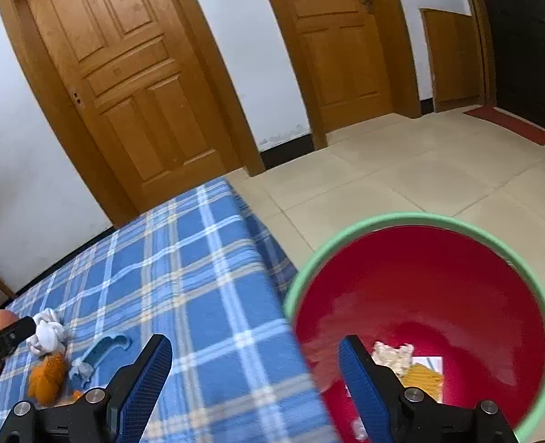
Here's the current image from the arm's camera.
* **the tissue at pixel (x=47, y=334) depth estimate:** 0.2 metres
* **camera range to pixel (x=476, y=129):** 1.5 metres
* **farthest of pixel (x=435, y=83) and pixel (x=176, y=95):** Pixel (x=435, y=83)
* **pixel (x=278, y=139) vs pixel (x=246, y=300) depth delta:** 1.4 metres
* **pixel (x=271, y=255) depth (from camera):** 0.5 metres
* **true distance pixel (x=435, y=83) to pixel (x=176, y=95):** 1.9 metres
